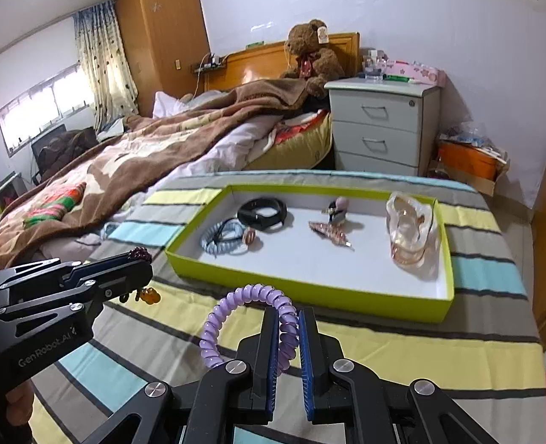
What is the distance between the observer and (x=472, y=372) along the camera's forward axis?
5.02 inches

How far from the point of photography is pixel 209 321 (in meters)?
0.126

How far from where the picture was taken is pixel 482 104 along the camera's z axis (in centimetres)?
84.6

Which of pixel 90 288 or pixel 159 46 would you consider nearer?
pixel 90 288

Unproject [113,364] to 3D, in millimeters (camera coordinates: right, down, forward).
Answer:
(-155, 130, 188)

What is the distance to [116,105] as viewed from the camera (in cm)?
217.5

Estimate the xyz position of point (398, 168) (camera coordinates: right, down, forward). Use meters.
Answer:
(0.490, -0.224, 0.936)

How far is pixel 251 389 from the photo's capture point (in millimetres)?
67

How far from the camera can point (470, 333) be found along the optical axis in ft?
0.505

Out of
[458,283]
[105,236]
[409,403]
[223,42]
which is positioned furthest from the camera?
[223,42]

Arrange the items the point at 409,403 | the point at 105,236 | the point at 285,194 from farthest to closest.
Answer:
the point at 105,236 > the point at 285,194 > the point at 409,403

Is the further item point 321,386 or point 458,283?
point 458,283

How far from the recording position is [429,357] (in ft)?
0.493

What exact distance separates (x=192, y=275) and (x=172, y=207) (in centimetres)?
19.4

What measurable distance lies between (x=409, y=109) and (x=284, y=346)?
937 mm

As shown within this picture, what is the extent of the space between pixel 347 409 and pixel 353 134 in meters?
1.067

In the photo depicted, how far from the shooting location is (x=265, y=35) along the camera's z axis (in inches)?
60.00

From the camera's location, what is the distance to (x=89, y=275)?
0.143 meters

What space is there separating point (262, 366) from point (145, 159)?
91.5cm

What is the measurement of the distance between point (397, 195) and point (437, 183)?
147 millimetres

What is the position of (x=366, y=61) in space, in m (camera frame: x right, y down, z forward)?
(0.451, -0.823, 1.077)

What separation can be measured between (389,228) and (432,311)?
0.103 meters

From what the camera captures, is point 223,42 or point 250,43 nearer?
point 250,43
